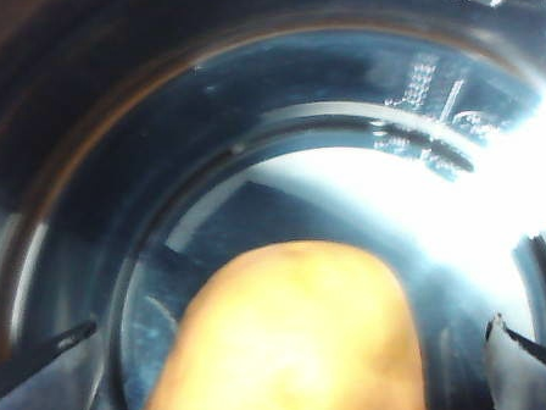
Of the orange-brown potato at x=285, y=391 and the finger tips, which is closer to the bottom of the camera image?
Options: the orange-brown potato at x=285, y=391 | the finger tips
the orange-brown potato at x=285, y=391
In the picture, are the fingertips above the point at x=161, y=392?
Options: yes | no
yes
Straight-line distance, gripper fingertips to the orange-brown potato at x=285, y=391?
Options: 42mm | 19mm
42mm
